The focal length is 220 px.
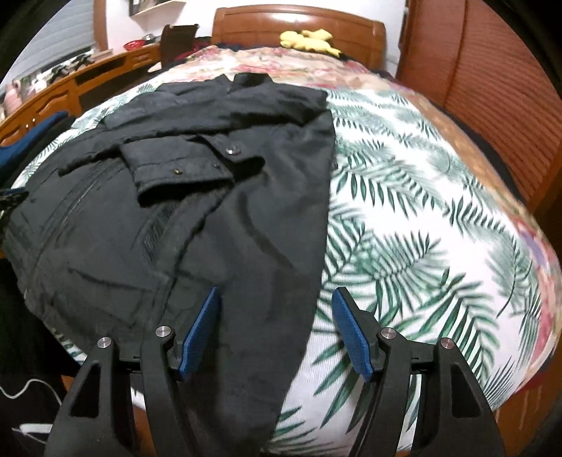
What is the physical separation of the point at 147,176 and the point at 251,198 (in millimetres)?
99

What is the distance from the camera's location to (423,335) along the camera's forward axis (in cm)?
10.7

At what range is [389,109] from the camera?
16.41 inches

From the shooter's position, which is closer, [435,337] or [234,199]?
[435,337]

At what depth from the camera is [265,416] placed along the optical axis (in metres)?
0.082

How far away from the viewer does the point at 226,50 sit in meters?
1.186

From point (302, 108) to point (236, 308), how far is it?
0.304 m

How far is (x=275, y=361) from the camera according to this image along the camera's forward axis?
10.2 cm

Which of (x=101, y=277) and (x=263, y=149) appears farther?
(x=263, y=149)

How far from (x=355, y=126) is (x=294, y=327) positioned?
368 mm

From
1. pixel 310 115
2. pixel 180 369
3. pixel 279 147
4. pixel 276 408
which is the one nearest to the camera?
pixel 180 369

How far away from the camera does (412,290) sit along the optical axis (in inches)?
5.24

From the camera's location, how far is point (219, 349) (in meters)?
0.103

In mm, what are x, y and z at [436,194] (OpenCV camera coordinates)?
(201, -48, 211)

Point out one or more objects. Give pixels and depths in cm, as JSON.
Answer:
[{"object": "bedspread", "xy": [421, 210], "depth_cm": 19.4}]

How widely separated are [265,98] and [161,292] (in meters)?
0.310

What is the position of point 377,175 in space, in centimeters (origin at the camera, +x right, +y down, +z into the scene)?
(12.8, -7.2, 24.2)

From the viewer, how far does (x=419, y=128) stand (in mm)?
339
